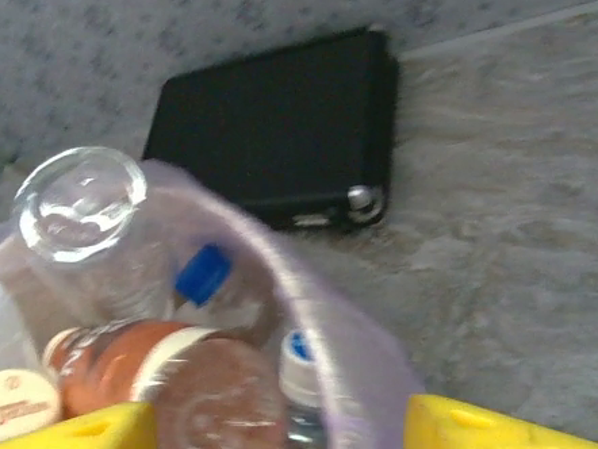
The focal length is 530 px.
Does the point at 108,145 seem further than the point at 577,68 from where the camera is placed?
Yes

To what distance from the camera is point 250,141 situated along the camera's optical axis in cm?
55.3

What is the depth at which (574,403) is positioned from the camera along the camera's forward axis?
38.5 cm

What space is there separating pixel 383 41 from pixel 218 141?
0.201 metres

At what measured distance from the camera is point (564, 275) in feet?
1.386

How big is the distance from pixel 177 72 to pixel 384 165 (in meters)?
0.333

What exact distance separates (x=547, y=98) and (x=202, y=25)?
0.375 metres

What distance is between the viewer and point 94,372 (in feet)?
0.589

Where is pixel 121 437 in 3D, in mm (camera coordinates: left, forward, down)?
(26, 75, 31)

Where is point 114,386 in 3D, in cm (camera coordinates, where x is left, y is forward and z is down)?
(5.8, 16.4, 5.1)

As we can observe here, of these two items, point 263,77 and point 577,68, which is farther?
point 263,77

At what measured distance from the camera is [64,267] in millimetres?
187

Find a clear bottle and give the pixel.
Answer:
(83,199)

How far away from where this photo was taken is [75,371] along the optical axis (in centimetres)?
19.3

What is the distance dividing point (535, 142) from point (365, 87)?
16.1 cm

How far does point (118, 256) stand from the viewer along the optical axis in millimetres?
196

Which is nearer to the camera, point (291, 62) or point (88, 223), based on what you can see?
point (88, 223)

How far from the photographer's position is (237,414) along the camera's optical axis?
0.167m
